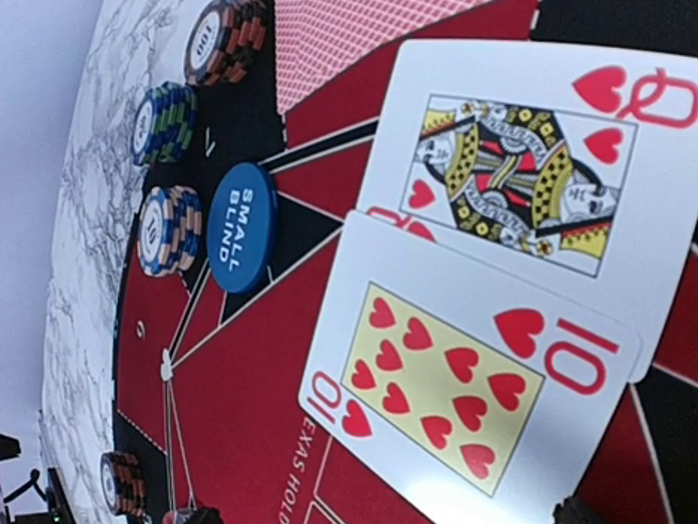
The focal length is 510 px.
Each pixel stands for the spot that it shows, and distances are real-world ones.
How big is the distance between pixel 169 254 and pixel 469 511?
0.16 meters

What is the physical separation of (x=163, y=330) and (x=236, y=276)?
86 mm

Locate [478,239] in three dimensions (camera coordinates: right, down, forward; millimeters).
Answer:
(29, -5, 114)

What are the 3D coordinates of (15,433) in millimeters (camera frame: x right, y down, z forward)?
(-505, 251, 635)

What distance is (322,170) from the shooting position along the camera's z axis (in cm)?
15.9

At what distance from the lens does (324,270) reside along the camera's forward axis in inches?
6.07

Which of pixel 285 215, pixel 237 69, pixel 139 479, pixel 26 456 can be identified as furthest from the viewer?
pixel 26 456

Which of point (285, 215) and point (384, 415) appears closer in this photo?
point (384, 415)

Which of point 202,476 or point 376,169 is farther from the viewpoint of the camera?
point 202,476

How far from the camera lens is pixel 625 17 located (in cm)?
8.8

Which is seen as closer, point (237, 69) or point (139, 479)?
point (237, 69)

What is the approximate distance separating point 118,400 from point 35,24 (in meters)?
0.49

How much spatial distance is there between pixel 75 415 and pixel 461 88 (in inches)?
18.36

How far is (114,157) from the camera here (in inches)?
14.32

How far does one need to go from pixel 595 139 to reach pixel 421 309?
0.06 meters

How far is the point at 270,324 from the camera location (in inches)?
6.84

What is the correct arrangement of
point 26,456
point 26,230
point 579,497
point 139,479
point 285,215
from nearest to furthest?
point 579,497, point 285,215, point 139,479, point 26,230, point 26,456

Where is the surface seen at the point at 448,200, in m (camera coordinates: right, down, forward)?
(0.024, -0.015, 0.121)

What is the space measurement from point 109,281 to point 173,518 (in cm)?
18.8

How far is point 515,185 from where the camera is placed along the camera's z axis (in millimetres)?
107

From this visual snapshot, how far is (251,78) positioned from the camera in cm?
20.1

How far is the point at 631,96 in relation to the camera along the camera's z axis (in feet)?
0.29

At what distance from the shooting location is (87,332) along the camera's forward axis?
393mm
